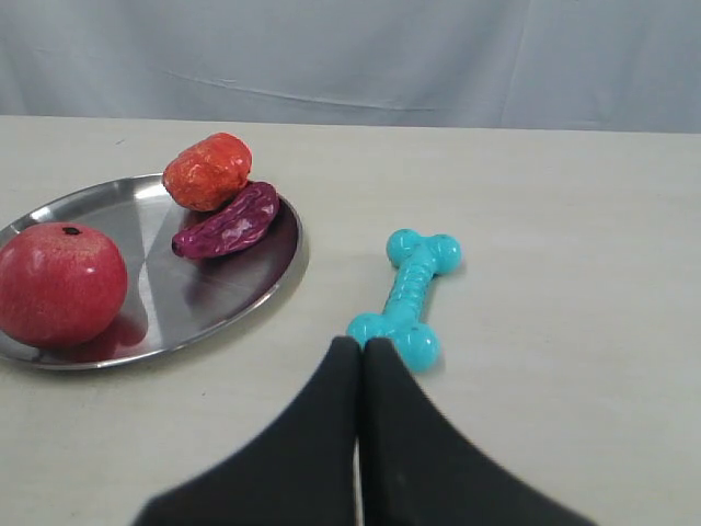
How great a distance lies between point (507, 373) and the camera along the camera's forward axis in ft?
1.138

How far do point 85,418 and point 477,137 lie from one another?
1.636 ft

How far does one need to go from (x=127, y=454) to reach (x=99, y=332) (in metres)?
0.097

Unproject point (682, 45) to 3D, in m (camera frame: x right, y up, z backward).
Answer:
(0.499, 0.293, -0.813)

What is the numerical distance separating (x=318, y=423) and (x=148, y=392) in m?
0.297

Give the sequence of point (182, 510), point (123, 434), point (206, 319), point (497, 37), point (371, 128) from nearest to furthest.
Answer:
point (182, 510), point (123, 434), point (206, 319), point (371, 128), point (497, 37)

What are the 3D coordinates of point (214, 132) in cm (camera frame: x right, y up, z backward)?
(-16.9, 13.7, -67.6)

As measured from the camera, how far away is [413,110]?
0.957m

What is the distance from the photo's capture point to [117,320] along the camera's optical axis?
39.0 centimetres

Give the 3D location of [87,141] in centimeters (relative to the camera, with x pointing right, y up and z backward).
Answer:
(-31.8, 12.1, -66.0)

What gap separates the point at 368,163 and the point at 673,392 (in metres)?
0.363

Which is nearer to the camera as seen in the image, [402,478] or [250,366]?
[402,478]

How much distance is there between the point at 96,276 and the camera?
13.85 inches

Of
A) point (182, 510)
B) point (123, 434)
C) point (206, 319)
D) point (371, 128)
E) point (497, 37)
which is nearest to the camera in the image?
point (182, 510)

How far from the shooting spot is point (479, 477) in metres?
0.067

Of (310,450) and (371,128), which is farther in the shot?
(371,128)

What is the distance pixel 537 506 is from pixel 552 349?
327 millimetres

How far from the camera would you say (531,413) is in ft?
1.054

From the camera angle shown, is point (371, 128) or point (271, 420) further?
point (371, 128)

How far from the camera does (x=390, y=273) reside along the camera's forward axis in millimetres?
434

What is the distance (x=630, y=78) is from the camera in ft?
2.817

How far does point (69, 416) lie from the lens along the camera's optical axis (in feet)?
1.076

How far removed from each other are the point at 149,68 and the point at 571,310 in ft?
2.742
